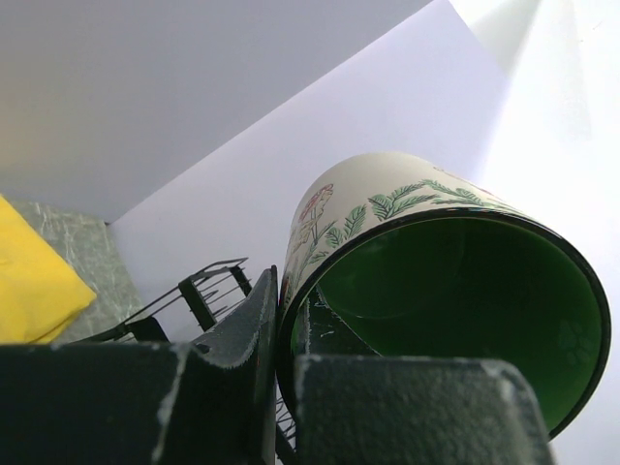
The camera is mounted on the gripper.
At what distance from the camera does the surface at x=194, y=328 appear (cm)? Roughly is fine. 79
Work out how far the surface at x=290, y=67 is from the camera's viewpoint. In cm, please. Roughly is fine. 74
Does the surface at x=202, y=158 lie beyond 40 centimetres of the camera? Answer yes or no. yes
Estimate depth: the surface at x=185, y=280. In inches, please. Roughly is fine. 17
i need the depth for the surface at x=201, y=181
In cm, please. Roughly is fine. 83
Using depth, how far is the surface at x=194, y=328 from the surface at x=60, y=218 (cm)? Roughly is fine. 33
